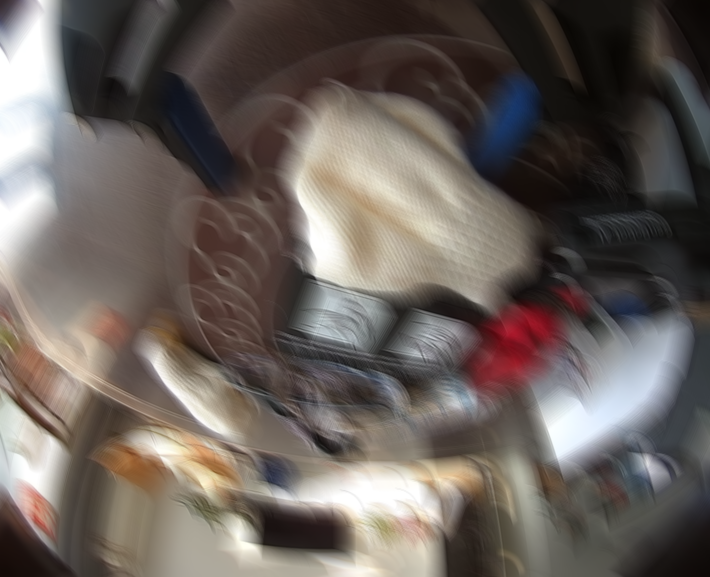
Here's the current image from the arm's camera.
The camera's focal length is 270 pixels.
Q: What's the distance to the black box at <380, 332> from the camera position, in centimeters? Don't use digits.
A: twelve centimetres
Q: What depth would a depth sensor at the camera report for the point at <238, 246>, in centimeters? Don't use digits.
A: thirteen centimetres
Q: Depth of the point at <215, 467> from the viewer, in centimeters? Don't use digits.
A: one hundred fifteen centimetres
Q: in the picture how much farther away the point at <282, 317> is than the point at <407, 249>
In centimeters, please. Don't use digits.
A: three centimetres
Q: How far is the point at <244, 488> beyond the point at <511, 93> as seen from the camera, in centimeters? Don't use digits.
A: one hundred sixty-four centimetres
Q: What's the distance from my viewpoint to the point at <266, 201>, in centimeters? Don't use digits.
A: twelve centimetres
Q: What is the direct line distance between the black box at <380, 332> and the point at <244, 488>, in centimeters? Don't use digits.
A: two hundred sixty-two centimetres
